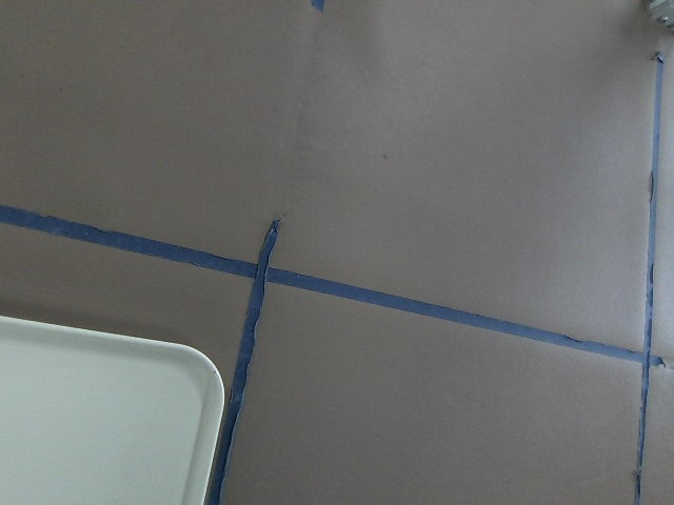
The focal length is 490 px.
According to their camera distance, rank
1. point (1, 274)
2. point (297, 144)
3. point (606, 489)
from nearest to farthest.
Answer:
point (1, 274)
point (297, 144)
point (606, 489)

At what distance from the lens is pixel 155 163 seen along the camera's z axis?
0.314m

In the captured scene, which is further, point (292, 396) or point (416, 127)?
point (416, 127)

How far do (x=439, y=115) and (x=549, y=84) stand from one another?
0.138 metres

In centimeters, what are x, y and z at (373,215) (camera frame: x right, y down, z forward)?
(2.7, -3.1, 37.5)

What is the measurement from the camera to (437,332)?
38.8 cm

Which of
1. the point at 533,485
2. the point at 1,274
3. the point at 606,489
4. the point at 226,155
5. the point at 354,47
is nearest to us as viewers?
the point at 1,274

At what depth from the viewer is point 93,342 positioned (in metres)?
0.284

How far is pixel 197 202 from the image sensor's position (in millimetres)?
322

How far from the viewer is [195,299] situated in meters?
0.315

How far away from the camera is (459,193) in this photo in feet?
1.350

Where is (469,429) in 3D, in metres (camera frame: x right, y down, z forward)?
(0.105, 0.140, 0.392)

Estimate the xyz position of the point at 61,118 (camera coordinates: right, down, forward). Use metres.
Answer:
(-0.166, -0.083, 0.294)

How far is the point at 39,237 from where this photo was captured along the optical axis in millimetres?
283

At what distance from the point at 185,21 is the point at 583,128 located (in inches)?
14.91

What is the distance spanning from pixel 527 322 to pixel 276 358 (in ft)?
0.747

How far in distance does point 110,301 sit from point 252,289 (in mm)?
87

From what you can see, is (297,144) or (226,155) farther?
(297,144)

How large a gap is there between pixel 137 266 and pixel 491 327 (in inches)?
11.03

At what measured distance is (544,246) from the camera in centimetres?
44.5

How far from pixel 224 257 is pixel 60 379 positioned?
118 mm

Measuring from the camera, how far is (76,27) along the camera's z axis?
0.302 metres

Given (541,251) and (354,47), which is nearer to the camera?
(354,47)
